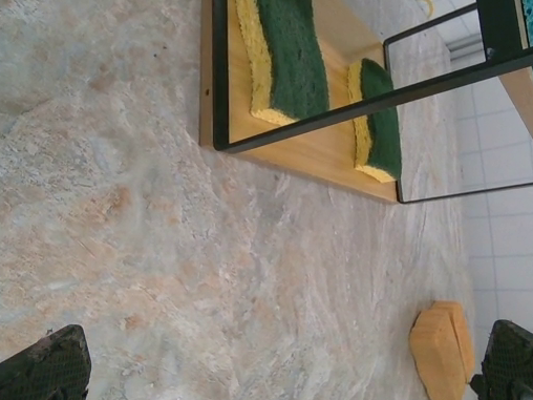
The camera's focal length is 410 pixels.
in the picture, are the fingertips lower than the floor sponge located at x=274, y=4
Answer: Yes.
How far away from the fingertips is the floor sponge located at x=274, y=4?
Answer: Roughly 25.2 cm.
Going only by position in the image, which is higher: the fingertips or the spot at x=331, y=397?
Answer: The fingertips.
